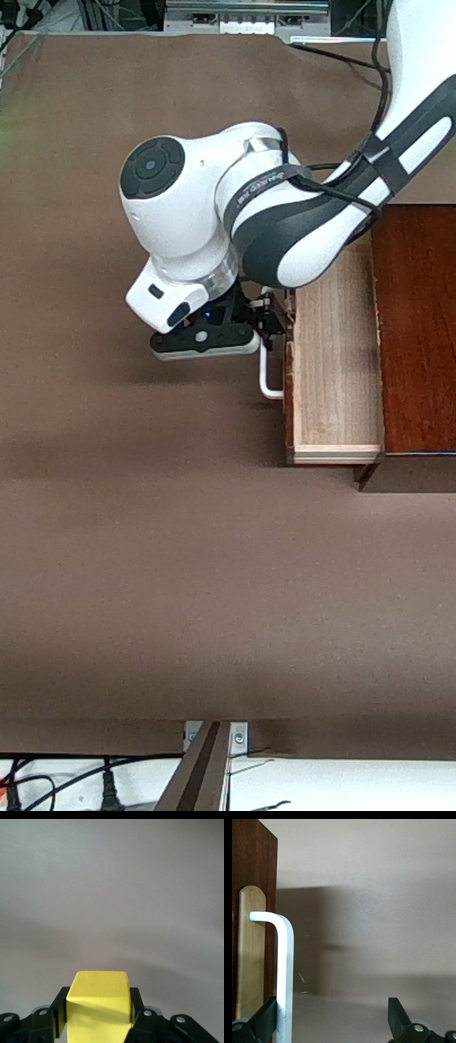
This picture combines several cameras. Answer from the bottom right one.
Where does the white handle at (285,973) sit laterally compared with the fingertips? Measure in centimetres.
3.7 to the left
